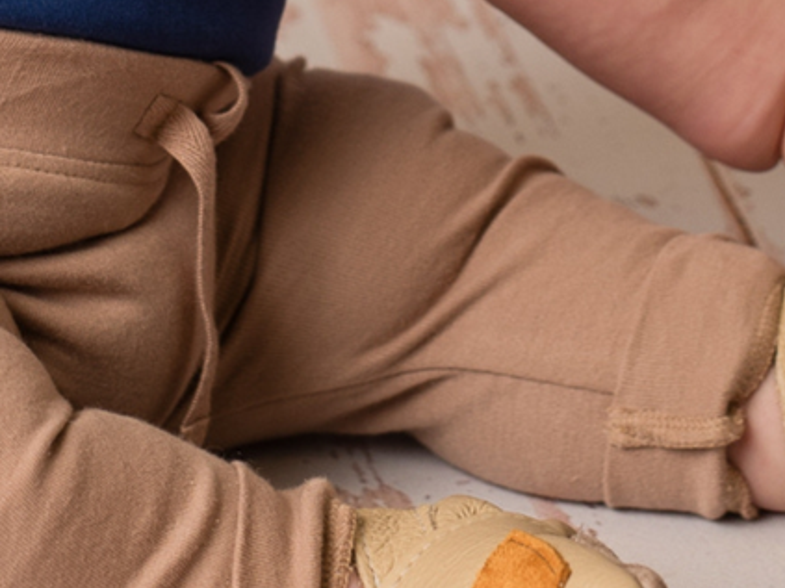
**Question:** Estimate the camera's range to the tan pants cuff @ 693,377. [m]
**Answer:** 0.615

